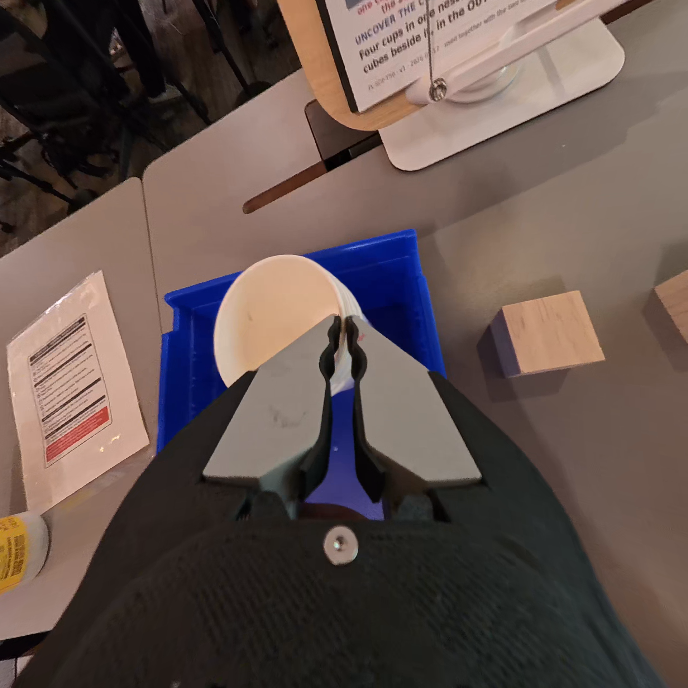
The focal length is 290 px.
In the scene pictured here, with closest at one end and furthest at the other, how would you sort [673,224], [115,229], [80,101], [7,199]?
[673,224] → [115,229] → [80,101] → [7,199]

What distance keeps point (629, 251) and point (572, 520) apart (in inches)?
8.78

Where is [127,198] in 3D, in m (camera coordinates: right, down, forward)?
(-0.336, -0.226, 0.449)

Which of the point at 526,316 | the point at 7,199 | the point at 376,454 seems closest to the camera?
the point at 376,454

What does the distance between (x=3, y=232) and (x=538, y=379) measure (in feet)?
10.31

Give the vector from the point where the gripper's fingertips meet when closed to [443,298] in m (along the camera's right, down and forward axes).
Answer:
(0.097, -0.030, 0.127)

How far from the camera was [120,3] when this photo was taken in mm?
1285

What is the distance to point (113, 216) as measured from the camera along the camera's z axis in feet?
1.48

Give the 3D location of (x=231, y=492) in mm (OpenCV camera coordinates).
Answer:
(-24, 32, 62)

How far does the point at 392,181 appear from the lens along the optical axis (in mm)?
320

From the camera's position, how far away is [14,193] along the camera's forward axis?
2.04 m

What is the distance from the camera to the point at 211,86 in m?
1.62

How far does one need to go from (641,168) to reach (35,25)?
1967 millimetres

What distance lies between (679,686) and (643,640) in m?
0.03

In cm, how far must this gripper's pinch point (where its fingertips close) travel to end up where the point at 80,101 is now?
191.5

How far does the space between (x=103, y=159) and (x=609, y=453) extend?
2642 millimetres

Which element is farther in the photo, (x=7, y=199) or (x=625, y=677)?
(x=7, y=199)

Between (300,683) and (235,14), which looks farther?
(235,14)

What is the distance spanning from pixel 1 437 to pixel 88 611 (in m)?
0.61

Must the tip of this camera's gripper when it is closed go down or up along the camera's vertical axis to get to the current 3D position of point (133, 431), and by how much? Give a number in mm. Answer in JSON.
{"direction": "down", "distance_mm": 123}

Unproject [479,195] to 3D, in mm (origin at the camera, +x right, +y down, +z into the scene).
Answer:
(136, -148, 288)

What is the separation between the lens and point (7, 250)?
6.302ft

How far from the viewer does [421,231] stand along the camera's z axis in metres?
0.30

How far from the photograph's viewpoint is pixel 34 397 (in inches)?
16.63

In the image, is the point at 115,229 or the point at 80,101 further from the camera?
the point at 80,101

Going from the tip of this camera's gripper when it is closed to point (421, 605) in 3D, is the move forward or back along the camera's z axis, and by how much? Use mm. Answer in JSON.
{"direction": "back", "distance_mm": 110}

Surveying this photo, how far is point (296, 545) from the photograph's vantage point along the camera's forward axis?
0.05m
